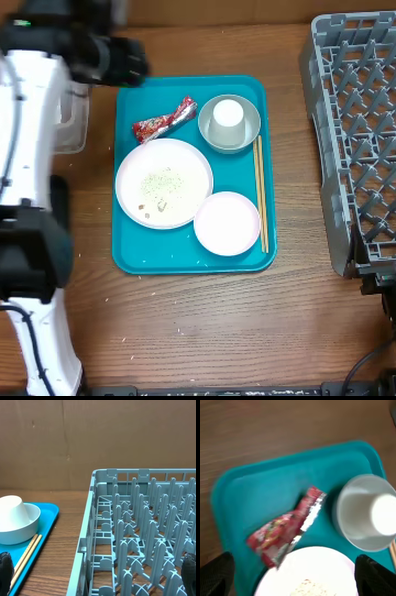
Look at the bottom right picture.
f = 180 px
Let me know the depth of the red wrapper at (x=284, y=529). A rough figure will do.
11 inches from the camera.
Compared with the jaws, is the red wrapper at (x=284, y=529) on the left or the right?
Hmm, left.
